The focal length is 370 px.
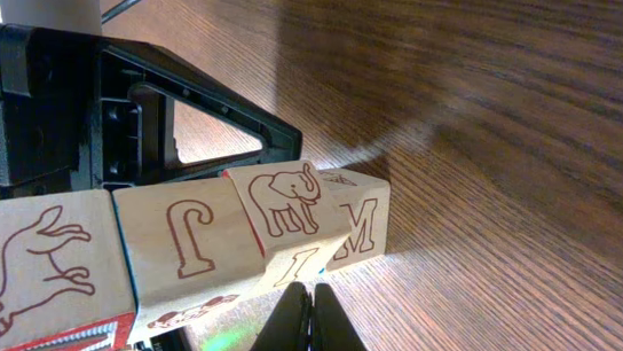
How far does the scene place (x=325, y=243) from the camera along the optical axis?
0.361 feet

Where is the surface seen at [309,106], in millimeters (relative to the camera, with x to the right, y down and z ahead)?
(-1, -32, 172)

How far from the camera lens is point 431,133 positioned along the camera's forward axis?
0.401 ft

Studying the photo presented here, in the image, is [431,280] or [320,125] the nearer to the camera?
[431,280]

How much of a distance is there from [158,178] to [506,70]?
0.410 ft

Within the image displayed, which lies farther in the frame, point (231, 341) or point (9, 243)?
point (231, 341)

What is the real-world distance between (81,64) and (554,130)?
5.70 inches

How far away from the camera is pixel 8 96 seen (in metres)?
0.105

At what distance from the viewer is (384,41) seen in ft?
0.436

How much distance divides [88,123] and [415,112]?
11.6 cm

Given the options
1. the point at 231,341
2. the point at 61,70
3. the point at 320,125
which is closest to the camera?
the point at 61,70

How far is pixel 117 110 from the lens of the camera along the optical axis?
0.133 metres

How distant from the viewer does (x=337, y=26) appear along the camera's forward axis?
5.97 inches

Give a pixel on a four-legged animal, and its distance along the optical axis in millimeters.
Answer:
[37, 268], 71 millimeters

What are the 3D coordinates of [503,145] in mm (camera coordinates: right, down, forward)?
(54, -9, 104)

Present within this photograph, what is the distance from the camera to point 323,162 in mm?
168

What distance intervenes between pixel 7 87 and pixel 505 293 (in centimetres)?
15.5

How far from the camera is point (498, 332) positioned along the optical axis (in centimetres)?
11.2
